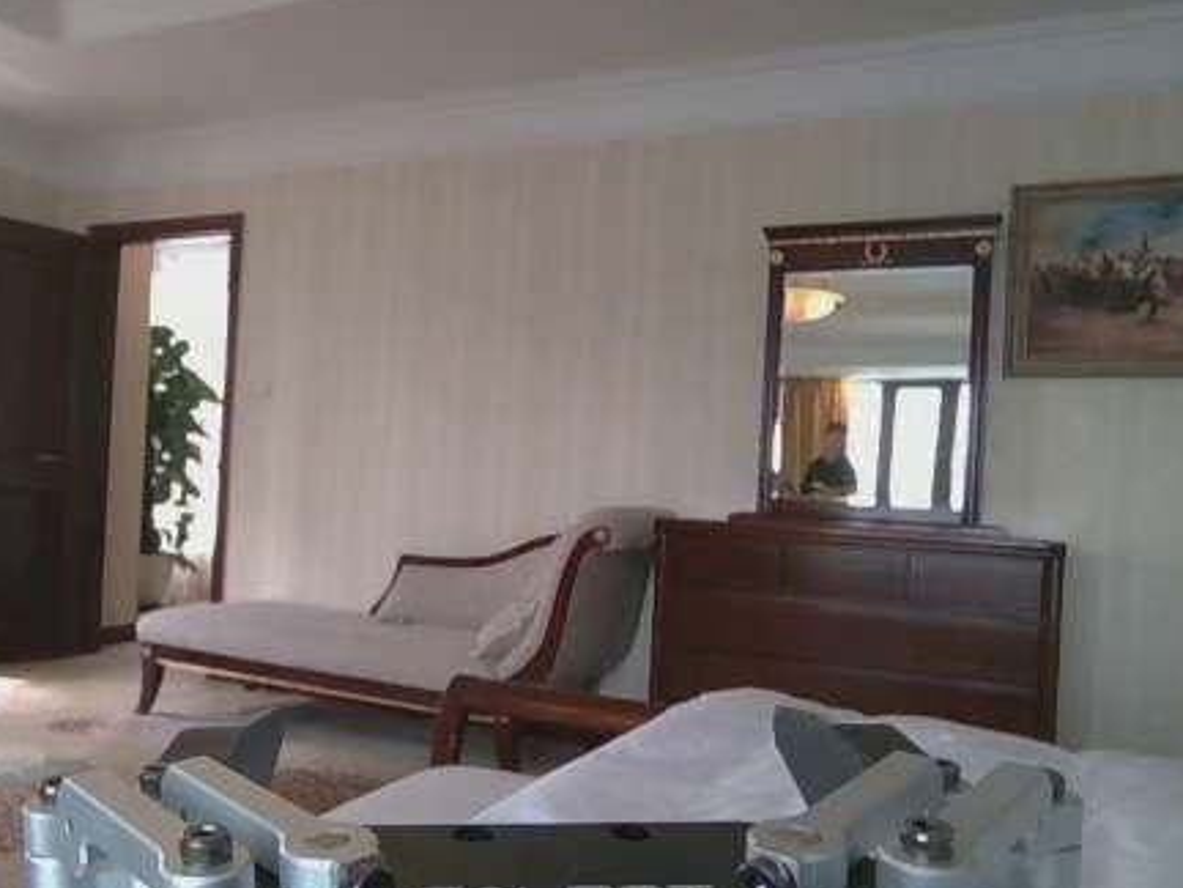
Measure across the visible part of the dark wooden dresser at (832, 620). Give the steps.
Physical size ≈ 111.1 cm
Edge pixels: (658, 608), (1059, 637)
Apparent size = sqrt((1059 - 658)^2 + (637 - 608)^2) = 402 px
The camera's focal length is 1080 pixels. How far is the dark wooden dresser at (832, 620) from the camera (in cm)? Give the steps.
Depth = focal length * physical size / apparent size = 1080 * 111.1 / 402 = 298.5 cm
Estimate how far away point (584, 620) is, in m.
3.355
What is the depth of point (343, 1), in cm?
340.9
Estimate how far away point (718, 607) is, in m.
3.294
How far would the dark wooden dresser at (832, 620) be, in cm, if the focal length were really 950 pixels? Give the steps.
Depth = focal length * physical size / apparent size = 950 * 111.1 / 402 = 262.5 cm
